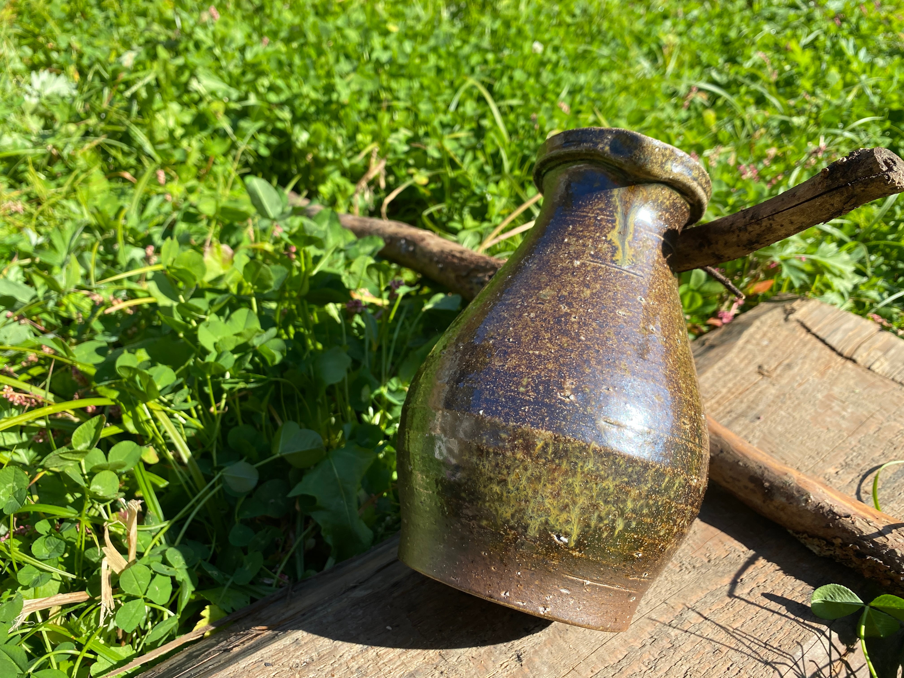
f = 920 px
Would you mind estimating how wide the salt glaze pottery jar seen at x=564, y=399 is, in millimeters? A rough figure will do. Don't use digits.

ninety-seven millimetres

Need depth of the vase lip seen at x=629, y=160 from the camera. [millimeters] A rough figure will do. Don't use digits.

three hundred thirty-four millimetres

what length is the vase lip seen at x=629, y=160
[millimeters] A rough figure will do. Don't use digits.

sixty-two millimetres

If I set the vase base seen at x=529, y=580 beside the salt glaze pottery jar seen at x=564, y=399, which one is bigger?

the salt glaze pottery jar

